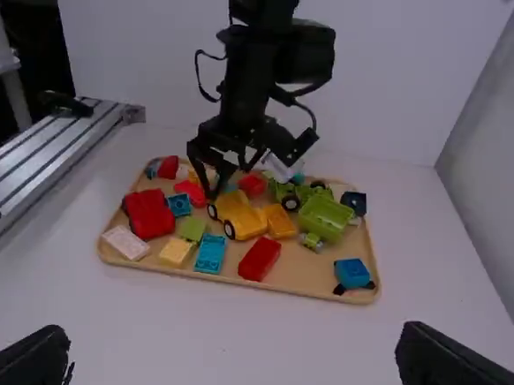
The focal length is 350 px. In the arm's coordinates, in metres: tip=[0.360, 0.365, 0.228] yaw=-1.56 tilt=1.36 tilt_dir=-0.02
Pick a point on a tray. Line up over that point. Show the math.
Tray: at (293, 292)
Where the gripper would land: below the image
Gap right in the image ≈ 0.098 m
Gap up in the image ≈ 0.228 m
Image right, in the arm's axes = (cos(yaw), sin(yaw)) = (cos(-1.56), sin(-1.56)) = (0.011, -1.000)
Image up, in the arm's axes = (-sin(yaw), cos(yaw)) = (1.000, 0.011)
Move = gap right × image right + gap up × image up = 0.098 × (0.011, -1.000) + 0.228 × (1.000, 0.011) = (0.229, -0.095) m
Goal = tip + move = (0.360, 0.365) + (0.229, -0.095) = (0.589, 0.270) m
Distance to move = √(0.229² + (-0.095)²) = 0.248 m
Already lined up (within 0.02 m)? 0.248 ≥ 0.02, so no
